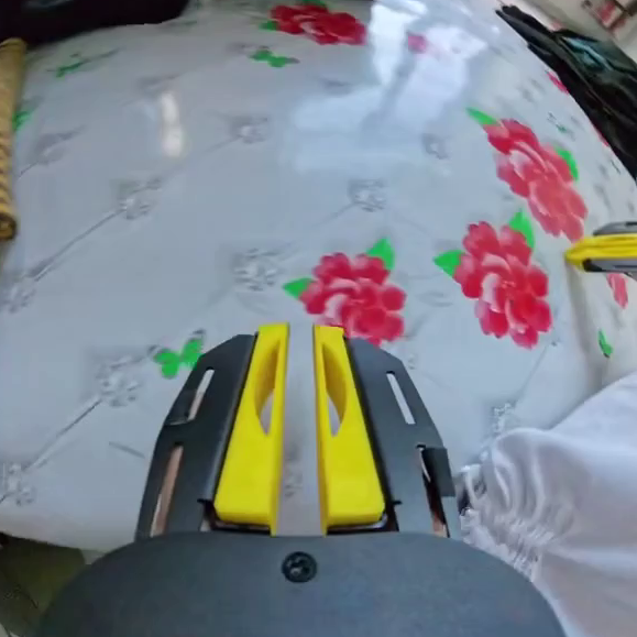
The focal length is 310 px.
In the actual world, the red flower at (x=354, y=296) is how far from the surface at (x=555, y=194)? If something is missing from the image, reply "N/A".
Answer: Just about 413 mm.
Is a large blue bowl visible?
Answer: no
